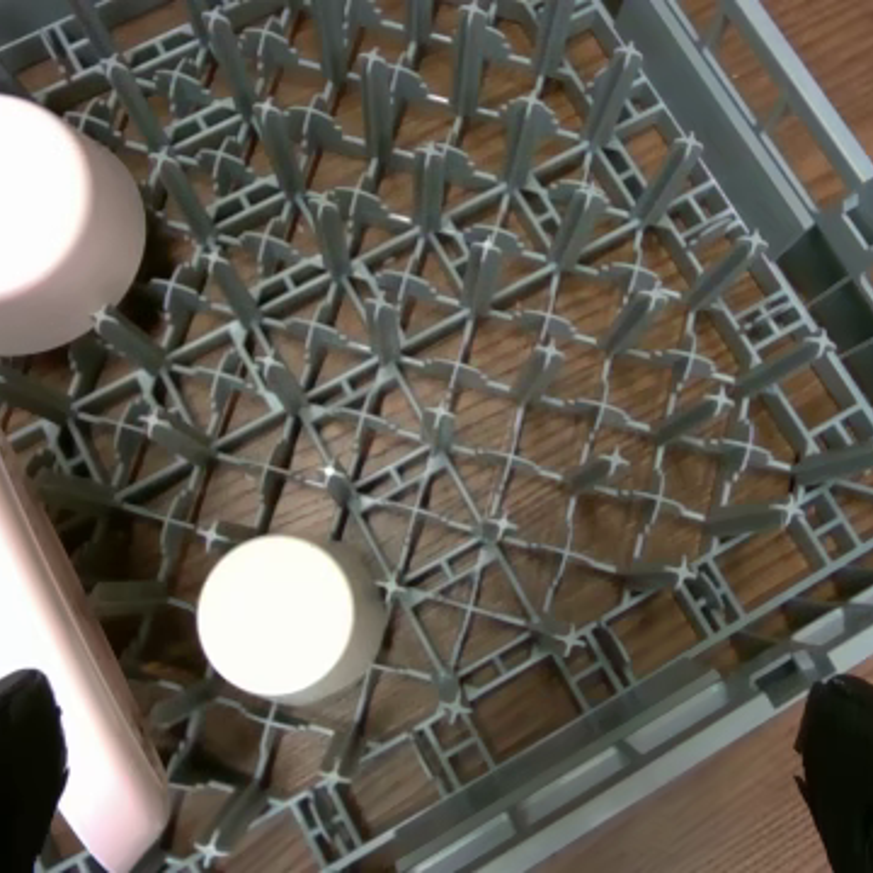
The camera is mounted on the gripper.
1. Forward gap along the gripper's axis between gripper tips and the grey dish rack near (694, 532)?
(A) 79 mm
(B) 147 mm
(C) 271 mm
C
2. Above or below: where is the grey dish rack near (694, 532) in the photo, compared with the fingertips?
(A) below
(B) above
B
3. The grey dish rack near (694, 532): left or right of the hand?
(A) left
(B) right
B
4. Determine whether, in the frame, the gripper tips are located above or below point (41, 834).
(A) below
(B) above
B
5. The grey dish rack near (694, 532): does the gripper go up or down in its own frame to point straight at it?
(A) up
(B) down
B
